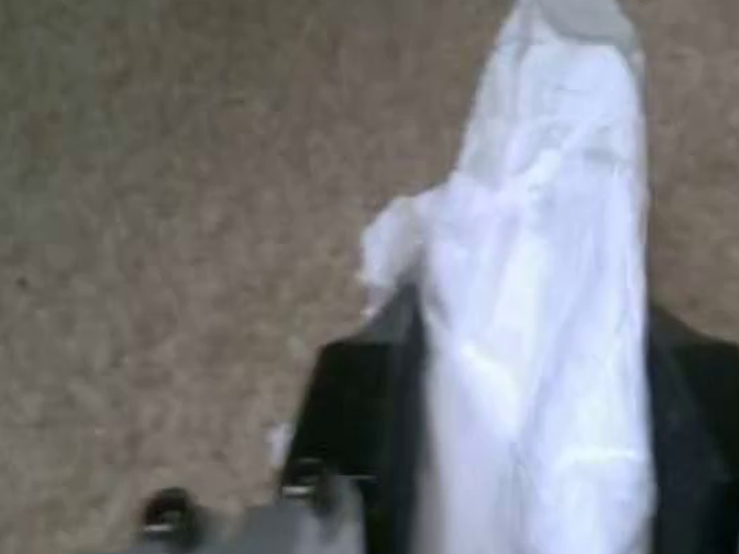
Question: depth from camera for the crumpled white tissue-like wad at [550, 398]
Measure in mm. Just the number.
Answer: 104

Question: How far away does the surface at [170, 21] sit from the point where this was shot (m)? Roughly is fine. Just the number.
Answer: 0.18

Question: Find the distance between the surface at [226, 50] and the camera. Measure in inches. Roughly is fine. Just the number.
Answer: 7

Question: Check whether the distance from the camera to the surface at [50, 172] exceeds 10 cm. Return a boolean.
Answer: true

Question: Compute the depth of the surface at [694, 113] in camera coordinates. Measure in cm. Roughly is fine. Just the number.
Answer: 14

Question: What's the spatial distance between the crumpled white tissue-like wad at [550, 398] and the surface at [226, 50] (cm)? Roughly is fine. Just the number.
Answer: 11

